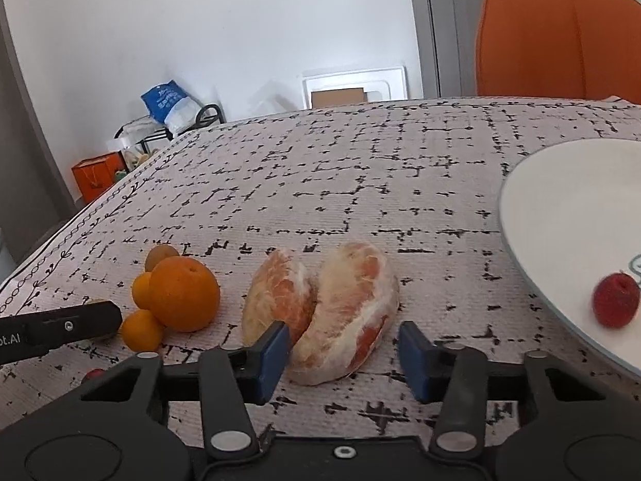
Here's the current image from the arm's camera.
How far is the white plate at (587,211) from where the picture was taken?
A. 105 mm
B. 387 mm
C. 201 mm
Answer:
C.
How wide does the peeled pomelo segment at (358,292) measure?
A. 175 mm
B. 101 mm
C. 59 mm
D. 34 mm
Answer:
D.
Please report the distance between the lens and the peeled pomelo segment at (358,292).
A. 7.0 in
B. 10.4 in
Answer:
A.
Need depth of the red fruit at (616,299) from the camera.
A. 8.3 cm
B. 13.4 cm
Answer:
B.
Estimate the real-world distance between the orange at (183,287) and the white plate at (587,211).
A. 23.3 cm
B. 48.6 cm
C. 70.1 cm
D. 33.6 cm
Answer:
A.
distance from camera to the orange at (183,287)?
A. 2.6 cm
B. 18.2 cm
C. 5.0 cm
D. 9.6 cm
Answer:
B.
